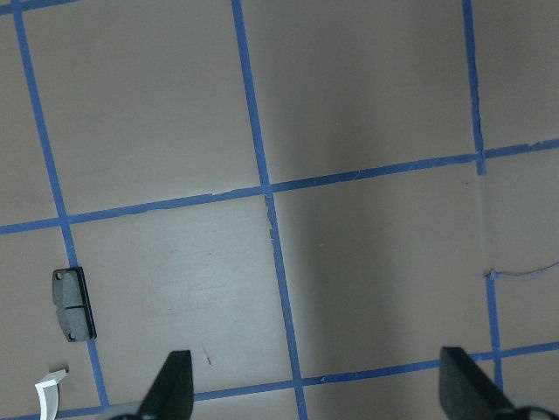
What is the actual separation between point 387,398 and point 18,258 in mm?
473

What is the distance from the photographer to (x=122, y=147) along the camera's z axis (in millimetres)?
458

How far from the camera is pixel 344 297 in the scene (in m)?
0.479

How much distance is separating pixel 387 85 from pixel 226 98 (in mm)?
177

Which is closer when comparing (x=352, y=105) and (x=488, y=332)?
(x=352, y=105)

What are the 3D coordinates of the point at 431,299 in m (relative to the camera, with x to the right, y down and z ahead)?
(0.177, 0.104, 0.478)

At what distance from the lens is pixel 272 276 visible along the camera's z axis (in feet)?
1.565

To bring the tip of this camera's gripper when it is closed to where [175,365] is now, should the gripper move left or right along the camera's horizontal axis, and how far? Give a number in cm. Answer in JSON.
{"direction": "left", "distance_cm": 4.7}

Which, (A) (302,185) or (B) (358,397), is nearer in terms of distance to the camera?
(A) (302,185)

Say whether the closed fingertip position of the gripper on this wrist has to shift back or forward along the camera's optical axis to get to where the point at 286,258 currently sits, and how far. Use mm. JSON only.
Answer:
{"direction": "forward", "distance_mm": 313}

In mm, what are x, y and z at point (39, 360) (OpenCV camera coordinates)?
(-297, 183, 495)

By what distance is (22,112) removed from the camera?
0.454 metres

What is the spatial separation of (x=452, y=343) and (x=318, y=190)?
24.5 centimetres

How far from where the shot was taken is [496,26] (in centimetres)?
43.5

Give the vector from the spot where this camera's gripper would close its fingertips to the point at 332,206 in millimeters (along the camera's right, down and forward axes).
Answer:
(45, -64, 304)

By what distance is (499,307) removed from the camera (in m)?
0.478

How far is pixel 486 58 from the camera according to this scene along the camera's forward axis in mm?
439

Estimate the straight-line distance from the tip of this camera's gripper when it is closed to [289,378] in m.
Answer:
0.364

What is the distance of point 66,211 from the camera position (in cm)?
46.9

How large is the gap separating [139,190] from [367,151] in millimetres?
263

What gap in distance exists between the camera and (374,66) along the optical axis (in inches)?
17.40

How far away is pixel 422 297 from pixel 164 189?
32.5 centimetres

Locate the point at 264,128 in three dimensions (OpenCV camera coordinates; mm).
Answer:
(-20, -93, 453)

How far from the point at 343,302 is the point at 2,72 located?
467 millimetres
